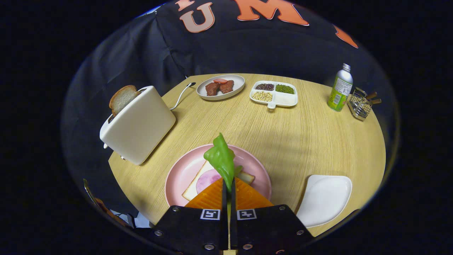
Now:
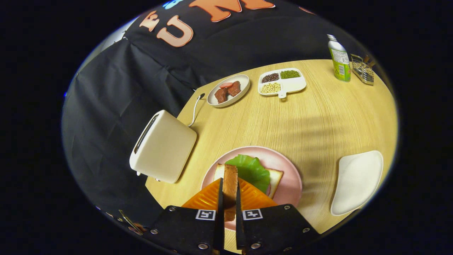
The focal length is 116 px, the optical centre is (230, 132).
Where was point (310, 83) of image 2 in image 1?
[301, 102]
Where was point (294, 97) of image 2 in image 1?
[281, 111]
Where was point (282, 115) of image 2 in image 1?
[266, 124]
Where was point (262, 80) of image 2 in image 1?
[256, 87]
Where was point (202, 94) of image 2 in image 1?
[193, 83]
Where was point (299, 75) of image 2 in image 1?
[293, 92]
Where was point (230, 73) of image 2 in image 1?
[228, 71]
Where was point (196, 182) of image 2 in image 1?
[163, 169]
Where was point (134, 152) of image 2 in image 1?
[108, 121]
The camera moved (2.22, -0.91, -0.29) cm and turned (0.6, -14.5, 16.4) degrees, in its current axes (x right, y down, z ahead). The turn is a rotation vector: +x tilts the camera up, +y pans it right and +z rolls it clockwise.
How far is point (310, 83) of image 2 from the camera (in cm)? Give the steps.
In image 1: (301, 102)
Lens distortion: too large to triangulate
Depth ≈ 25.4 cm
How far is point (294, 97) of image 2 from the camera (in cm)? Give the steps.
In image 1: (281, 111)
Lens distortion: too large to triangulate
Depth ≈ 26.4 cm
